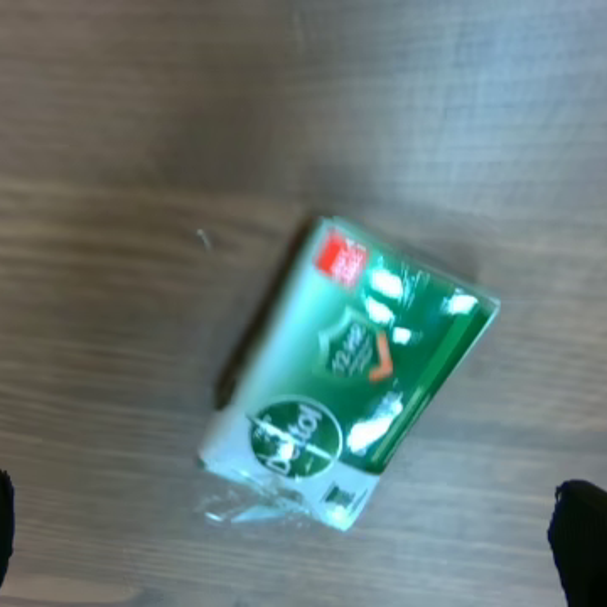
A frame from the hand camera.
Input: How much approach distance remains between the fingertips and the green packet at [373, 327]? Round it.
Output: 6 centimeters ahead.
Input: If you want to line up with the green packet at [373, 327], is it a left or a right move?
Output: My answer: right.
